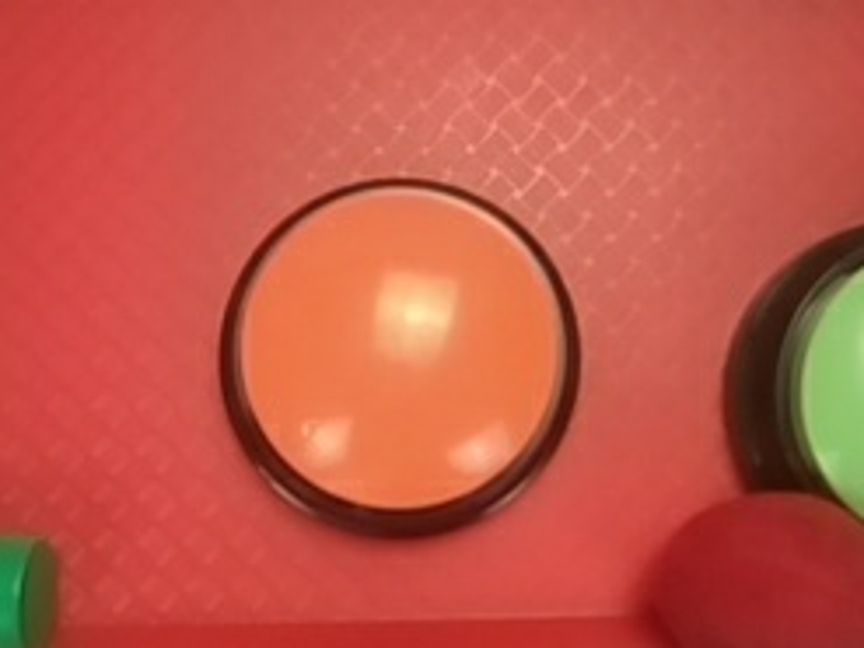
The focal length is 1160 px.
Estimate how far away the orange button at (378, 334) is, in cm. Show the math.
Real size ≈ 7.7 cm
Endpoints: (277, 233), (519, 476)
Apparent size = √((519 - 277)² + (476 - 233)²) = 343 px
Distance from the camera = focal length · real size / apparent size = 1160 · 7.7 / 343 = 26.0 cm
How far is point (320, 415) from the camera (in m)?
0.256
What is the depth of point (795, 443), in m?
0.268
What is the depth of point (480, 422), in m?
0.258
